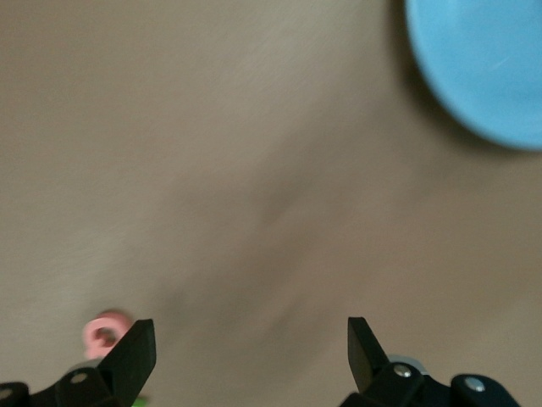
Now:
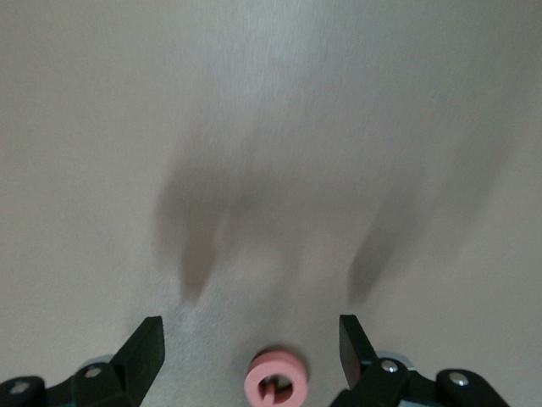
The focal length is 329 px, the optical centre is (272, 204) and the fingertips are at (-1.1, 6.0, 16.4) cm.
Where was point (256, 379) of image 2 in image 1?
[94, 327]
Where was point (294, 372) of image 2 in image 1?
[120, 329]
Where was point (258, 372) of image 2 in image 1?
[97, 323]
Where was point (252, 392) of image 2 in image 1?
[88, 334]
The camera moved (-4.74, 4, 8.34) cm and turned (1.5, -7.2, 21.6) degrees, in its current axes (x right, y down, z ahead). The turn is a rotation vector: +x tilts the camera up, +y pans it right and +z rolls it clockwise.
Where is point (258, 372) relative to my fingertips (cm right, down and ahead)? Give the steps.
Match in image 1: (97, 323)
Lens distortion: small
Without the rotation = (97, 323) rotated by (-1.5, 7.2, -21.6) degrees = (199, 374)
Shift in x = 199 - 258 = -59 px
Pixels from centre = 199 - 272 = -73 px
Depth = (focal length * move right - pixels from centre * move ahead) / shift = (329 * (-4.74) - (-73) * 8.34) / (-59) = (-1559.46 - (-608.82)) / (-59) = -950.64 / (-59) = 16.1 cm
Right of the camera = (x - centre x) * depth / focal length = (258 - 272) * 16.1 / 329 = -0.7 cm
Down from the camera = (y - centre y) * depth / focal length = (372 - 204) * 16.1 / 329 = 8.2 cm
From the fingertips = (right, down, depth) - fingertips = (-0.7, 8.2, 16.1) - (-1.1, 6.0, 16.4) = (0.4, 2.2, -0.3) cm
Between the fingers? no
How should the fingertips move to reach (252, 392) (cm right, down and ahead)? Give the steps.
Match in image 1: (88, 334)
Lens distortion: small
Without the rotation = (88, 334) rotated by (-1.5, 7.2, -21.6) degrees = (195, 386)
Shift in x = 195 - 252 = -57 px
Pixels from centre = 195 - 272 = -77 px
Depth = (focal length * move right - pixels from centre * move ahead) / shift = (329 * (-4.74) - (-77) * 8.34) / (-57) = (-1559.46 - (-642.18)) / (-57) = -917.28 / (-57) = 16.1 cm
Right of the camera = (x - centre x) * depth / focal length = (252 - 272) * 16.1 / 329 = -1.0 cm
Down from the camera = (y - centre y) * depth / focal length = (392 - 204) * 16.1 / 329 = 9.2 cm
From the fingertips = (right, down, depth) - fingertips = (-1.0, 9.2, 16.1) - (-1.1, 6.0, 16.4) = (0.1, 3.2, -0.3) cm
Between the fingers? no
